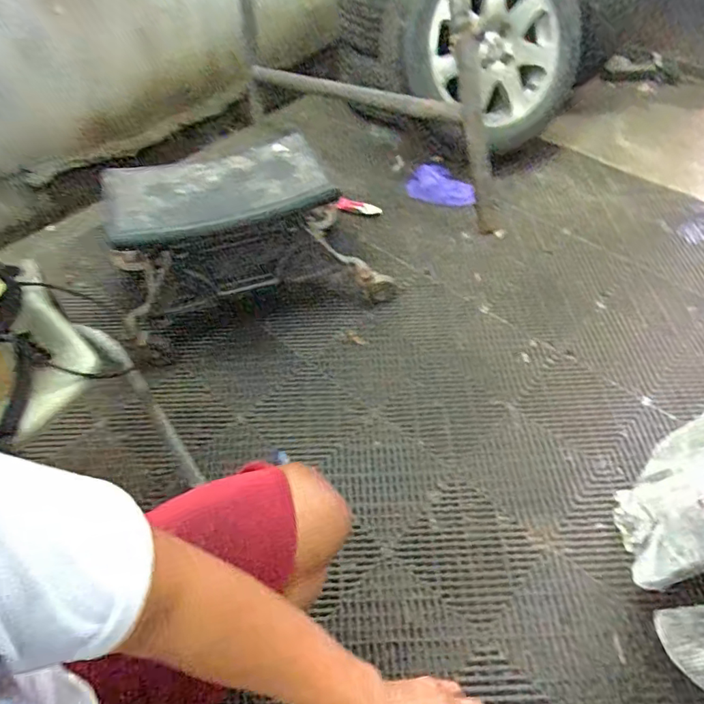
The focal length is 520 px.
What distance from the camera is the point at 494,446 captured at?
102.6 centimetres

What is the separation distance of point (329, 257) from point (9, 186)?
112.5 cm

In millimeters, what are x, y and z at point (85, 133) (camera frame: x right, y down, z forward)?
(-846, -695, 1652)

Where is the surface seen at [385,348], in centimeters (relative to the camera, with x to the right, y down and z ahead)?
(7.6, -0.9, 120.1)

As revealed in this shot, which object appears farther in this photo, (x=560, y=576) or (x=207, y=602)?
(x=560, y=576)

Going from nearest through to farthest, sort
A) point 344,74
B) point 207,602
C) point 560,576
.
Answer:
point 207,602, point 560,576, point 344,74

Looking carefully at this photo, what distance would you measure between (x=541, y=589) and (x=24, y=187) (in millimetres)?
1749

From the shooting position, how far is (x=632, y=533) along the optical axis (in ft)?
2.986

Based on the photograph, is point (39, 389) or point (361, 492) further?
point (361, 492)

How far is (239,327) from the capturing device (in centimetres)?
115.8

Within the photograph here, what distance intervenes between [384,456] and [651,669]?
53.4 cm

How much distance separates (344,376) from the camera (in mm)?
1145

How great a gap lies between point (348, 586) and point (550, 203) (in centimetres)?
118.2

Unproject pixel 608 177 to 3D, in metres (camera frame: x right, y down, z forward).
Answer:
(0.800, -0.545, 1.619)

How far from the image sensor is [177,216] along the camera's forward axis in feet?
3.228

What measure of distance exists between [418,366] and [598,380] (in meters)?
0.387

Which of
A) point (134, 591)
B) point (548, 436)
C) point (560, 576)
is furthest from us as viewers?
point (548, 436)

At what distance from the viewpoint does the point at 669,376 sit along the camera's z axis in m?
1.131

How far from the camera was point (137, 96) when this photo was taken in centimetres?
204.8

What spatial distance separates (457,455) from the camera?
1.016m

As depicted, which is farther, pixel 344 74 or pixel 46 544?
pixel 344 74

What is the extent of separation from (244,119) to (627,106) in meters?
1.373

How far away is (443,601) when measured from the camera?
851 mm
